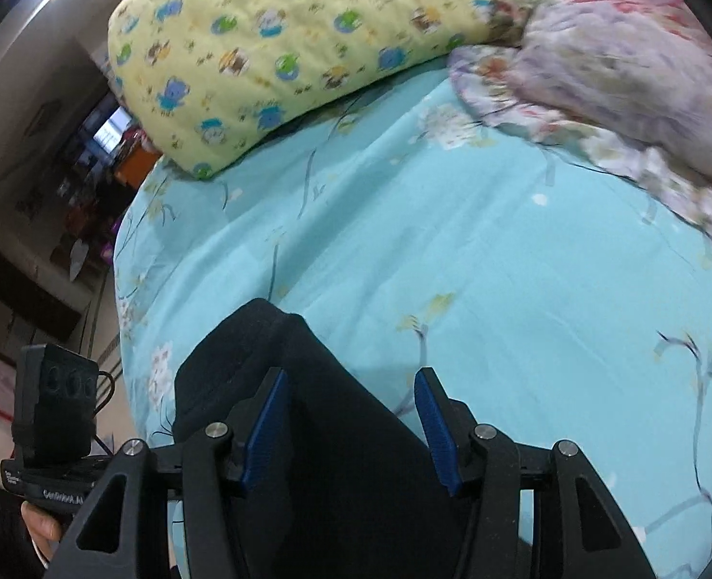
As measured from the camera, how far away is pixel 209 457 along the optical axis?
0.061 metres

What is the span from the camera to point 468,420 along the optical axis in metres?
0.081

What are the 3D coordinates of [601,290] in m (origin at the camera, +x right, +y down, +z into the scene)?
(0.133, -0.001, 0.120)

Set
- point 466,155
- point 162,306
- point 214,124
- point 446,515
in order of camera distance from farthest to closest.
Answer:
1. point 162,306
2. point 214,124
3. point 466,155
4. point 446,515

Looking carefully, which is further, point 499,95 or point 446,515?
point 499,95

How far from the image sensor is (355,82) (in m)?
0.250

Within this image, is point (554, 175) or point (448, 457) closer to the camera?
point (448, 457)

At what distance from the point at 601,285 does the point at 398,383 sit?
0.417ft

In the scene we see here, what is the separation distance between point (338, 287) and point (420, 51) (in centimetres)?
25.5

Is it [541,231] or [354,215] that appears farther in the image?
[354,215]

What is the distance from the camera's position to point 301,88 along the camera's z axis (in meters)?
0.234

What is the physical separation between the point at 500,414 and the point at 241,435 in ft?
0.373

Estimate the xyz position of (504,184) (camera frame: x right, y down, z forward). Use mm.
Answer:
(102, -73, 177)

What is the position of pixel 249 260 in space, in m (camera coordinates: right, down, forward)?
(-0.091, -0.025, 0.242)

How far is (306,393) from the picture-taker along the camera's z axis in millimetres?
136

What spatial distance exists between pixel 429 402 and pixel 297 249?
147mm

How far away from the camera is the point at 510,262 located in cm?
15.3

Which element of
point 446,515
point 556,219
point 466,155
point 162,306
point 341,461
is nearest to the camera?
point 446,515

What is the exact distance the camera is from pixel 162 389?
8.74 inches

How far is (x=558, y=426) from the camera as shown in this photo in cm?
10.4

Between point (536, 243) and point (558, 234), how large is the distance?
0.056 feet

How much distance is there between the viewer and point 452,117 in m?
0.217
